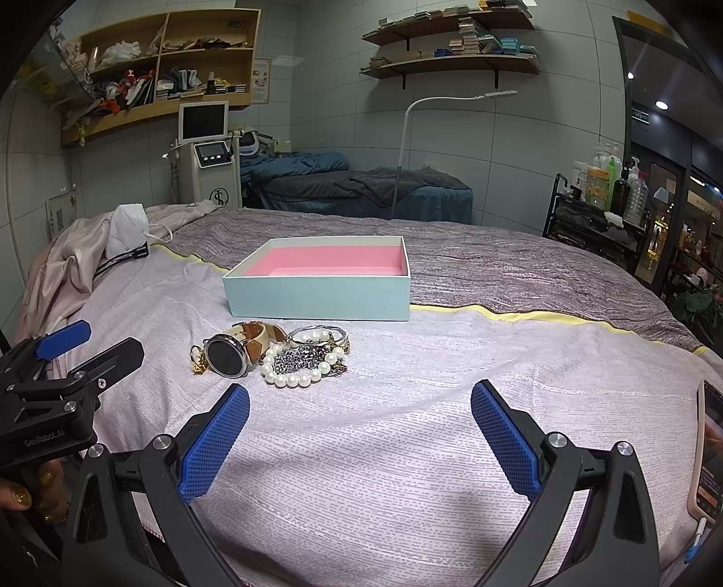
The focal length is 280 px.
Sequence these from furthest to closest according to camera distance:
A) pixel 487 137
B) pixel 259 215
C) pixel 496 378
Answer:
pixel 487 137 → pixel 259 215 → pixel 496 378

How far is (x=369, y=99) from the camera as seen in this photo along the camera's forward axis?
1.70m

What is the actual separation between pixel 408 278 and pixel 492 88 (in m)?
1.56

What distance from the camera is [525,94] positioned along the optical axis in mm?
928

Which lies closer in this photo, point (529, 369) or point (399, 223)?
point (529, 369)

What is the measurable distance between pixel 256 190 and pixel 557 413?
203.2 cm

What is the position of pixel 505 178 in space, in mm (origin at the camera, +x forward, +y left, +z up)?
(1239, -779, 680)

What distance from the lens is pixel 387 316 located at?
275 mm

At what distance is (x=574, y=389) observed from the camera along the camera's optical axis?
6.50 inches

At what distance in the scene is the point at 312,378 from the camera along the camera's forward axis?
0.20m

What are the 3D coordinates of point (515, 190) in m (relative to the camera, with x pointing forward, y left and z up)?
(1.224, -0.820, 0.606)

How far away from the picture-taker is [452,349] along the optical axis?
0.23 meters

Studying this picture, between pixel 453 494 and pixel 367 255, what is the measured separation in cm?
33.1

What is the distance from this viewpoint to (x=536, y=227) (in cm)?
120.7

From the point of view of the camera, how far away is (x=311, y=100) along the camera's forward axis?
7.159ft

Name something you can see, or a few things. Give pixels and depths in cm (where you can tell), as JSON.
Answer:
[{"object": "brown-strap watch", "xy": [228, 355], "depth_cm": 20.5}, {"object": "pearl bracelet", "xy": [294, 375]}, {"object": "phone", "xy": [707, 456]}]

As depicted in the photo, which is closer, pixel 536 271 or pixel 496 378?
pixel 496 378

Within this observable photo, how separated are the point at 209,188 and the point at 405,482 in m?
1.75
